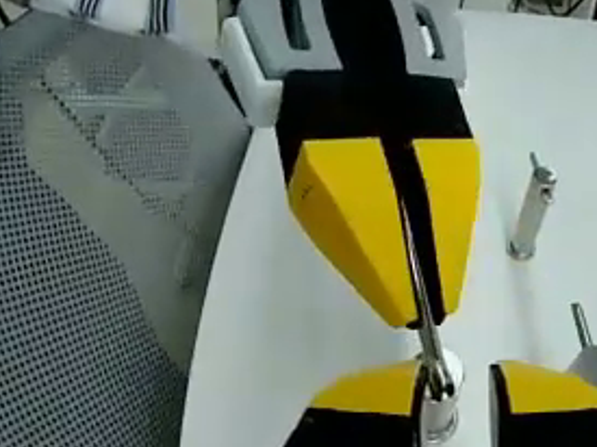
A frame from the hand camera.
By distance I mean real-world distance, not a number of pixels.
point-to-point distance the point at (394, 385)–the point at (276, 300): 15.5 centimetres
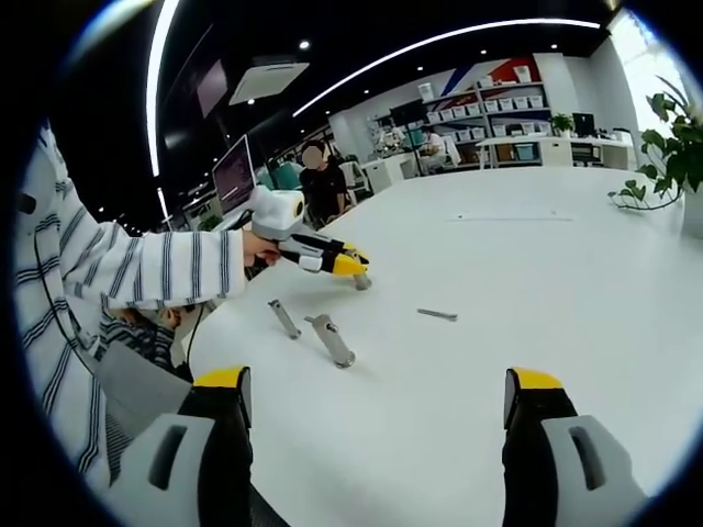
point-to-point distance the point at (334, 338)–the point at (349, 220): 59.8 centimetres
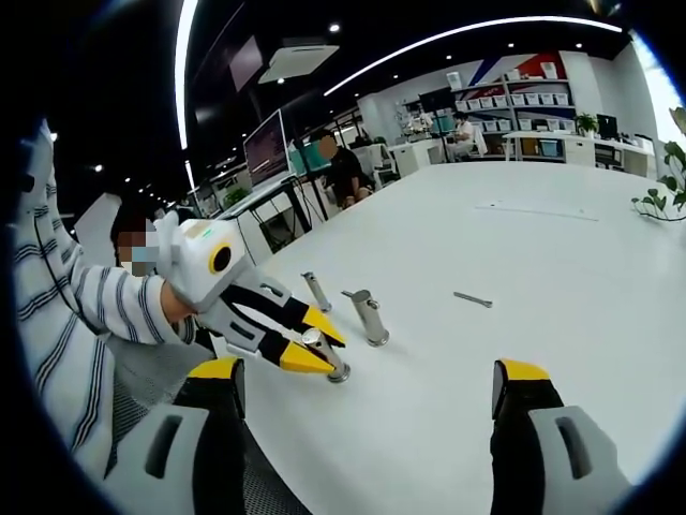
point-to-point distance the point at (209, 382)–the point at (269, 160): 79.7 centimetres
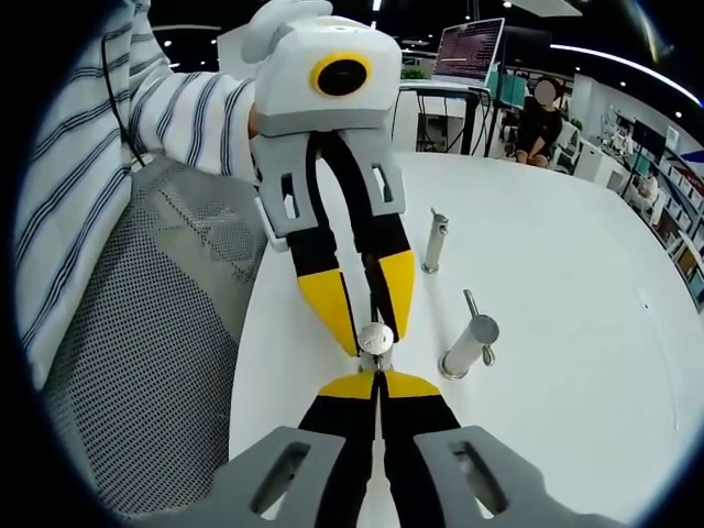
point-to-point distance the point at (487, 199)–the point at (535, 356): 26.5 centimetres
